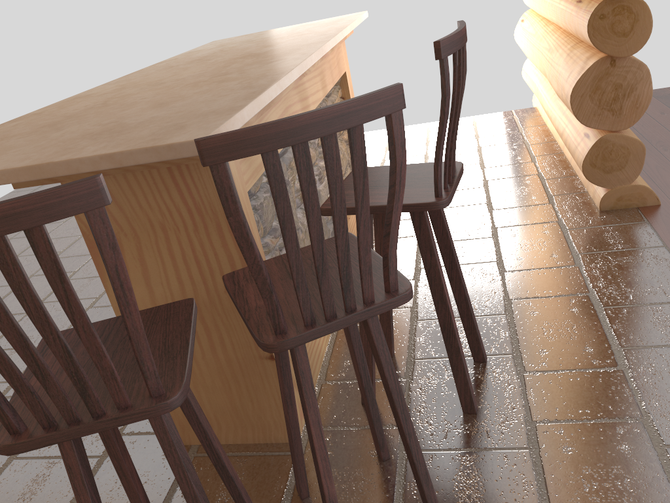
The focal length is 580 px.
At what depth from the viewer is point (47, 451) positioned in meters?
2.41

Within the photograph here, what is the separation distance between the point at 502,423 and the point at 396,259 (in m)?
1.07

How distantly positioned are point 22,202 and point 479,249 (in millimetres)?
2724

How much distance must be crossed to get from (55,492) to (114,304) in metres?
0.79

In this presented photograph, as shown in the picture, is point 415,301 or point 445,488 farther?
point 415,301

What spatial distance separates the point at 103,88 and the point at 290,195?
107 cm

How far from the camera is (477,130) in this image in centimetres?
538

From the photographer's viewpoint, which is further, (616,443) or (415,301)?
(415,301)

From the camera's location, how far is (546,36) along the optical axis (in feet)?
14.0

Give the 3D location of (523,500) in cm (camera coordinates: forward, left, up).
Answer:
(177, -58, -76)

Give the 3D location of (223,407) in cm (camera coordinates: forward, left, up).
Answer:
(216, 41, -58)

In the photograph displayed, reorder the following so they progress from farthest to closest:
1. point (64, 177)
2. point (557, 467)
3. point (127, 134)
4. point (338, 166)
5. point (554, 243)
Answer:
point (554, 243) → point (557, 467) → point (64, 177) → point (127, 134) → point (338, 166)

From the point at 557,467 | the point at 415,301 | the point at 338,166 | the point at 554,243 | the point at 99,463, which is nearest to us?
the point at 338,166

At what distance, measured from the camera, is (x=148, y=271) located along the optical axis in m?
1.93

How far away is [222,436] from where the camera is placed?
7.31 ft

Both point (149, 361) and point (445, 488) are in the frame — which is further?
point (445, 488)

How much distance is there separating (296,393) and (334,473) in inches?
13.2

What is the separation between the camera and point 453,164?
74.9 inches

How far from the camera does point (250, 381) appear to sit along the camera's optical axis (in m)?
2.08

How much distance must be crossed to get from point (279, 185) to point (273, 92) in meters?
0.84

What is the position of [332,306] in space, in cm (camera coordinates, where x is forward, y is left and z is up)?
(127, 1, -12)

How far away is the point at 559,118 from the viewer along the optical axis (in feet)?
13.2

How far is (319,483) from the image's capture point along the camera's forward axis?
1504 millimetres
